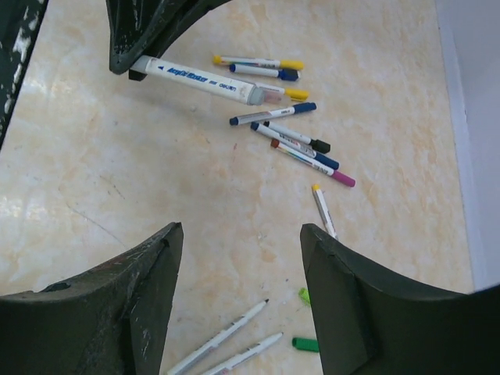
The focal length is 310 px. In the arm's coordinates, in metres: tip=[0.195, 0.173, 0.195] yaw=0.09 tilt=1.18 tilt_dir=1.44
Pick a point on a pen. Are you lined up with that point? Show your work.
Pen: pixel (305, 107)
Spot straight below the gripper: (154, 250)
Offset right in the picture ~ 0.189 m
Offset up in the picture ~ 0.206 m
Picture right, in the arm's axes = (cos(yaw), sin(yaw)) = (cos(0.09), sin(0.09)) = (0.996, 0.090)
Picture up, in the arm's axes = (-sin(yaw), cos(yaw)) = (-0.090, 0.996)
Move = offset right * picture right + offset up * picture up = 0.189 * (0.996, 0.090) + 0.206 * (-0.090, 0.996) = (0.170, 0.222) m
New position = tip + move = (0.195, 0.173) + (0.170, 0.222) = (0.365, 0.395) m
Distance to move = sqrt(0.170**2 + 0.222**2) = 0.280 m
Lined up (within 0.02 m)? 0.280 >= 0.02, so no
